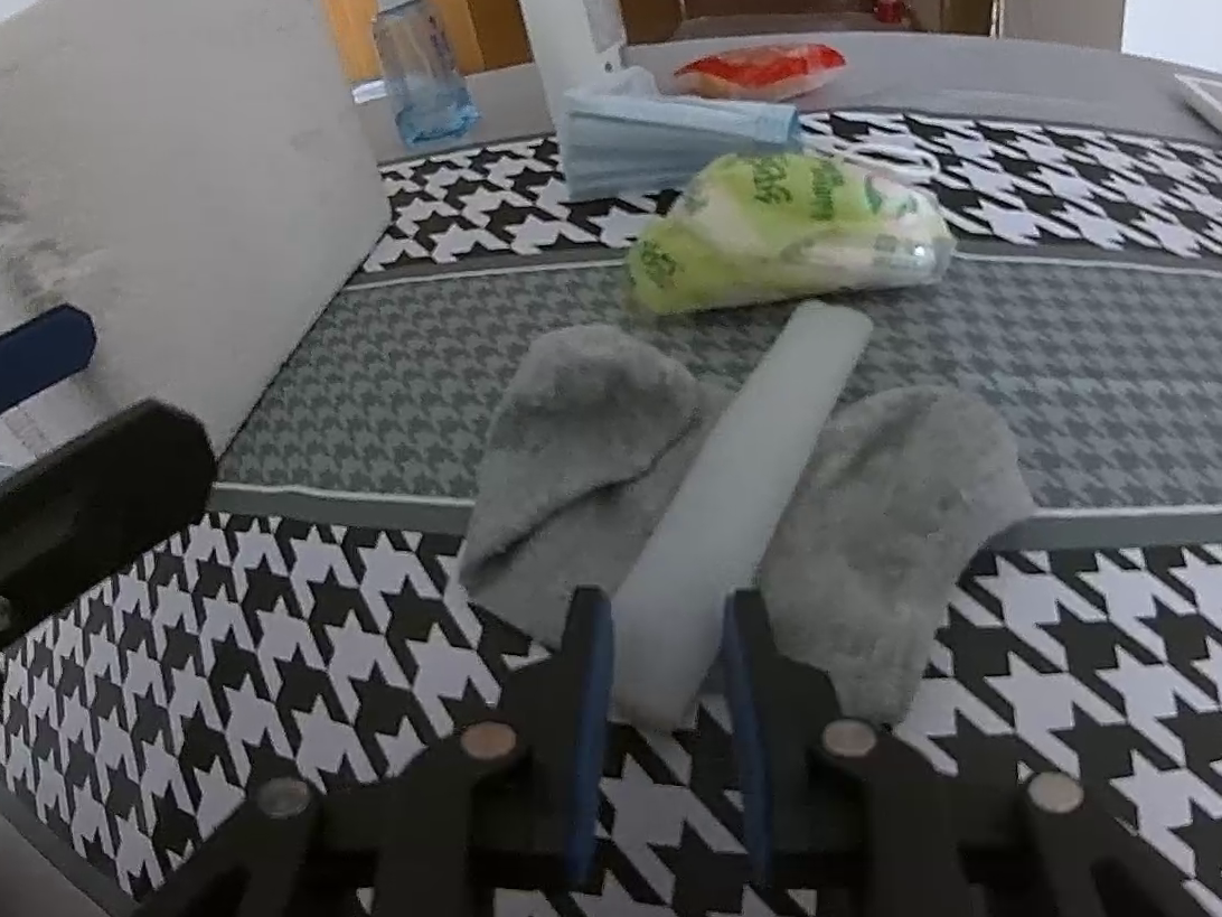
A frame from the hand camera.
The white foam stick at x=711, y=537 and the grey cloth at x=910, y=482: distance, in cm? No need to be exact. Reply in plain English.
Just about 5cm.
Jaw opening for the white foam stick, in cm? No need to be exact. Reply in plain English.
Somewhere near 2cm.
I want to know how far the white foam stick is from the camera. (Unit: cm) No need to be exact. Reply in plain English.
About 13cm.
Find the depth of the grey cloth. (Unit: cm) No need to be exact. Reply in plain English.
It's 14cm away.
